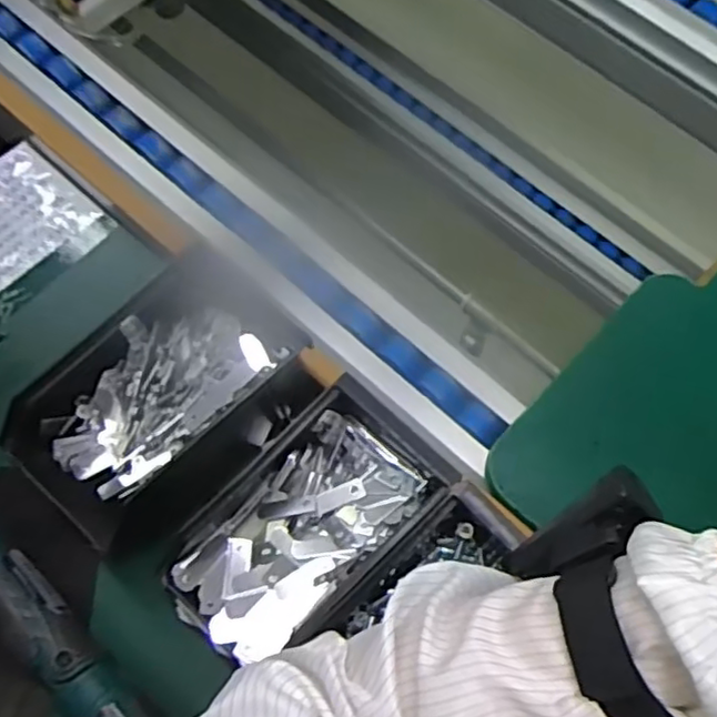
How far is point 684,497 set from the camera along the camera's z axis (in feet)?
1.548

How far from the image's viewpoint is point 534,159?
40.45 inches

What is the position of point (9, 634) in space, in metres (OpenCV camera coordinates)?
(-0.203, 0.167, 0.444)

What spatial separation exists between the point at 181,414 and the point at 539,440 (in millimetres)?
235

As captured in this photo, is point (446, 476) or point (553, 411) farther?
point (553, 411)

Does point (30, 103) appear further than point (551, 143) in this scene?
No

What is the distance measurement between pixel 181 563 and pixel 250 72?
902mm

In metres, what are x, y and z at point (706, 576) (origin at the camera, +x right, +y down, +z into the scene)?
(0.129, 0.081, 0.246)

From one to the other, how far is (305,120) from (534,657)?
3.510ft

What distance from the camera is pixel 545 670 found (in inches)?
10.67

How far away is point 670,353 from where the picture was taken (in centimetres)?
48.4

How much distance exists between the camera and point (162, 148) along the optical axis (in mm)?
626

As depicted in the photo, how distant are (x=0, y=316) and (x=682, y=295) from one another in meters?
0.494

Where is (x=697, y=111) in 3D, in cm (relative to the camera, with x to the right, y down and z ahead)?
(31.8, -22.5, 66.6)

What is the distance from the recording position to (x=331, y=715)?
1.007 ft

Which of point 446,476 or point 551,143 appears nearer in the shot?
point 446,476

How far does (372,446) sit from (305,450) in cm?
4.1

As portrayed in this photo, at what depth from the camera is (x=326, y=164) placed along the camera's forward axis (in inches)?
49.53

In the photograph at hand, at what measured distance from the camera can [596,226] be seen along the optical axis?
3.176 ft

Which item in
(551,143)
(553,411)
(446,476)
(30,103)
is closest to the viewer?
(446,476)

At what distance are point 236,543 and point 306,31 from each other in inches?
36.52

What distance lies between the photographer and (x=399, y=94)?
1085mm

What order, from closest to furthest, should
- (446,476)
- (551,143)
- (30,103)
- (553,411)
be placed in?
(446,476)
(553,411)
(30,103)
(551,143)
